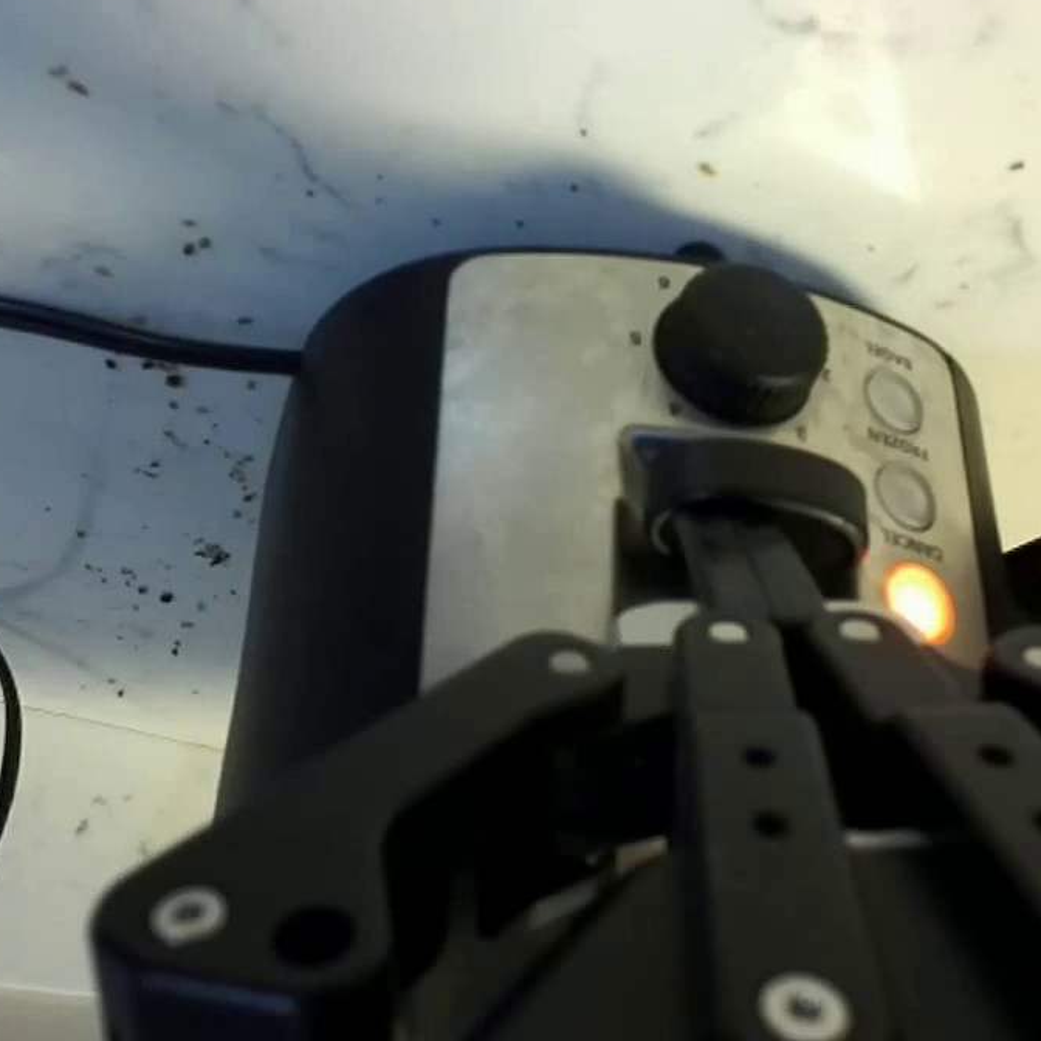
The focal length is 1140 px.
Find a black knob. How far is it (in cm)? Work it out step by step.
Position in the image: (741, 333)
Edge pixels: (669, 304), (813, 382)
Apparent size = sqrt((813 - 669)^2 + (382 - 304)^2) = 164 px
Real size ≈ 2.9 cm
Distance from the camera = focal length * real size / apparent size = 1140 * 2.9 / 164 = 20.2 cm
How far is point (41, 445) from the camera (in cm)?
31.1
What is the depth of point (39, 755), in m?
0.492
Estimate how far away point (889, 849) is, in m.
0.097
